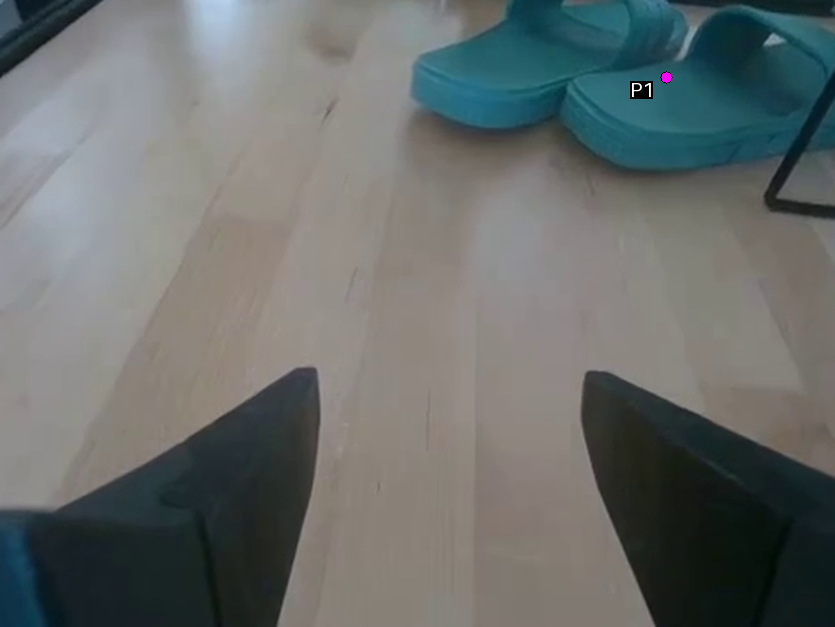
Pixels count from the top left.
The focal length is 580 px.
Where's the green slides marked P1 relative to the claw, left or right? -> Relative to the gripper, the green slides marked P1 is on the right.
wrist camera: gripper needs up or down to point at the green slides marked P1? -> To point straight at the green slides marked P1, the robot's hand shifts in its camera picture up.
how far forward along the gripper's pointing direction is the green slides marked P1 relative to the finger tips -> Projected onto the approach axis, the distance from the fingertips to the green slides marked P1 comes to 31.2 cm.
